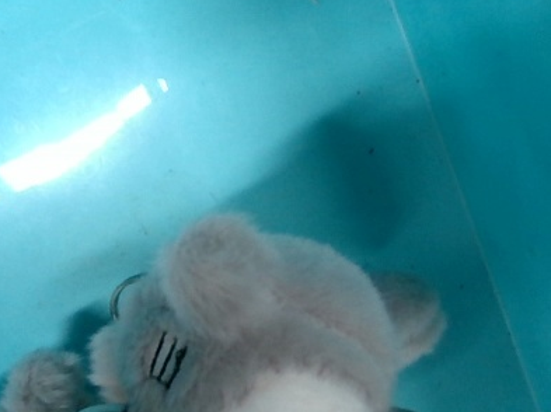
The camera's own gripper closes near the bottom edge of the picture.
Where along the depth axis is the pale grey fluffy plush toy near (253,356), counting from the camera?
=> Approximately 10.7 centimeters.
